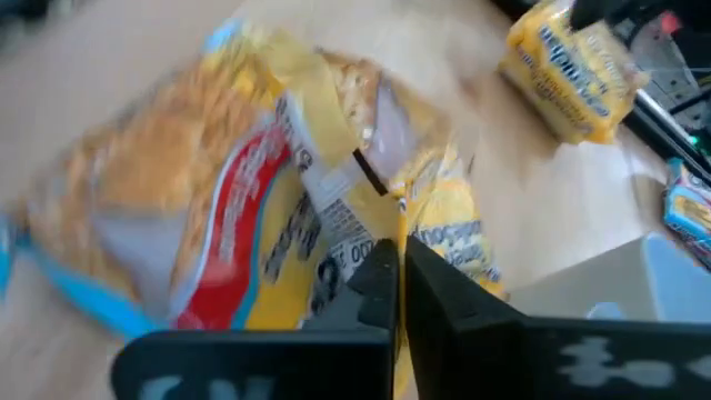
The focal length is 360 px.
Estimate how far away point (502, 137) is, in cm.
31.2
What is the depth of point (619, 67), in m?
0.335
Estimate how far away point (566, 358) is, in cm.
3.6
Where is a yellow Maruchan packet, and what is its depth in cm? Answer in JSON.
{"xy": [571, 70], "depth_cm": 31.0}
